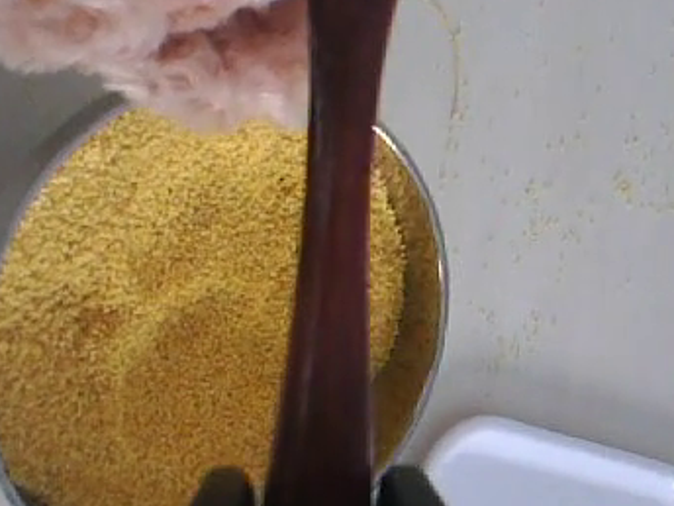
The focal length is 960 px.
[INFO] point column 627, row 195 z distance from camera: 43.3 centimeters
[INFO] estimated depth of point column 122, row 167: 24.2 centimeters
[INFO] point column 631, row 497 depth value: 47.2 centimeters
